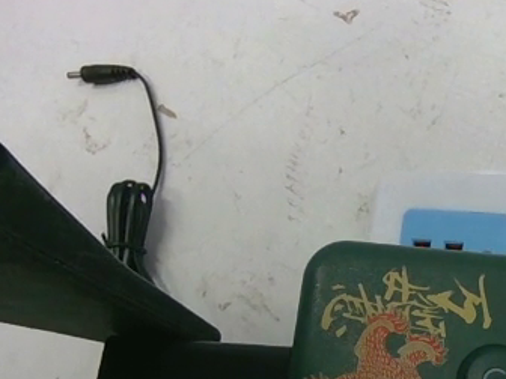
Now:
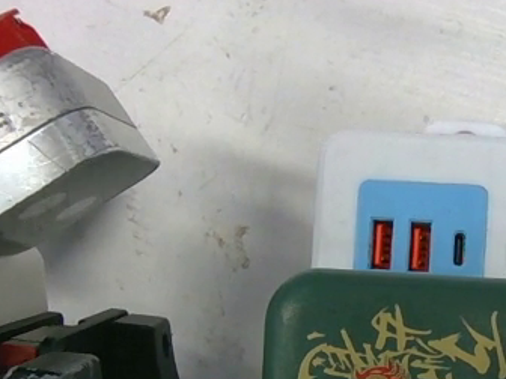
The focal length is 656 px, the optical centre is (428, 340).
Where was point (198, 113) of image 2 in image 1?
[369, 102]
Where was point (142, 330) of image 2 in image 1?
moved
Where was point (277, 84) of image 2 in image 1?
[450, 87]
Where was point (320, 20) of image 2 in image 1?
[498, 36]
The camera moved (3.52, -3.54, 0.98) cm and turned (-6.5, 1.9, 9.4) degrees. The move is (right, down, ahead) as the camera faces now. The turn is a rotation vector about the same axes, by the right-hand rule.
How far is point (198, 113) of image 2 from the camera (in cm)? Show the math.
Match in image 1: (369, 102)
Lens distortion: small
With the camera's turn undone = (369, 102) rotated by (6.5, -1.9, -9.4) degrees = (297, 28)
Parallax in x = 297 - 198 = 99 px
Pixels from centre = 297 - 428 = -131 px
Depth = (focal length * move right - pixels from centre * move ahead) / parallax = (656 * 3.52 - (-131) * 0.98) / 99 = (2309.12 - (-128.38)) / 99 = 2437.5 / 99 = 24.6 cm
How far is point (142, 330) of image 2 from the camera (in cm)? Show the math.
Match in image 1: it moved, so can't triangulate
Estimated depth ~ 18.2 cm
